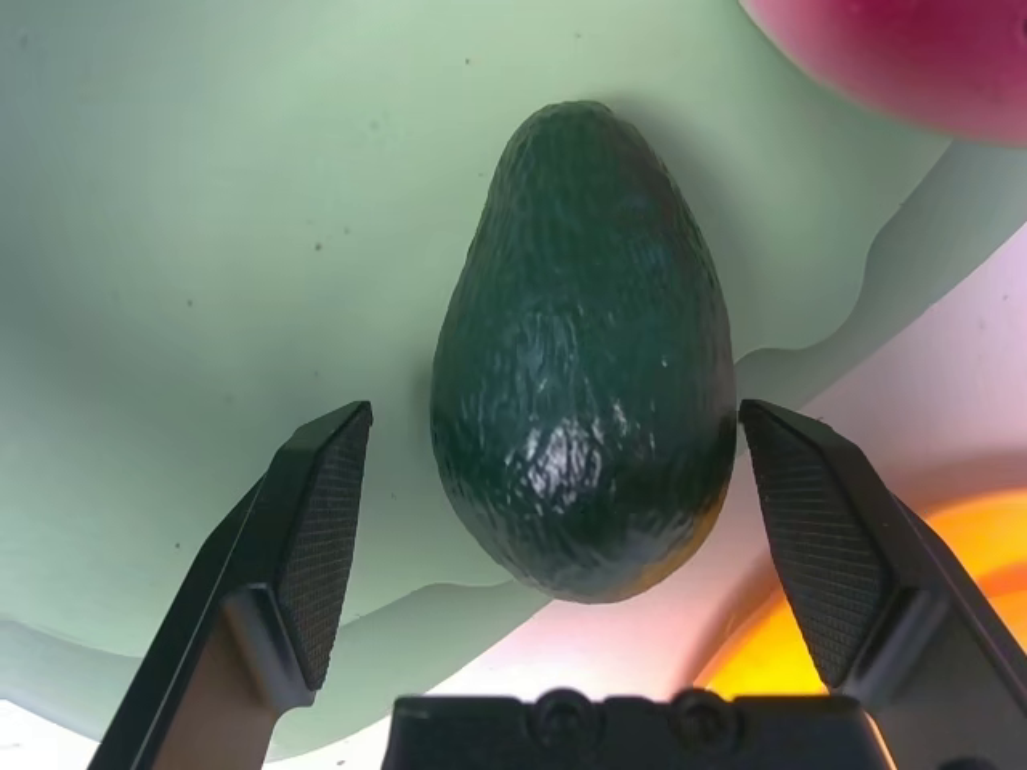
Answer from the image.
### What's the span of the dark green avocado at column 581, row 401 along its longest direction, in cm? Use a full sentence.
Judging from the image, the dark green avocado at column 581, row 401 is about 9.2 centimetres long.

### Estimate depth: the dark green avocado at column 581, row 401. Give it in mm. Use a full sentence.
From where the picture was taken, the dark green avocado at column 581, row 401 is about 100 millimetres away.

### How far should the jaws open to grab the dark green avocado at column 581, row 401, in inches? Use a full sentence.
Side to side, the width of the dark green avocado at column 581, row 401 is about 2.1 inches.

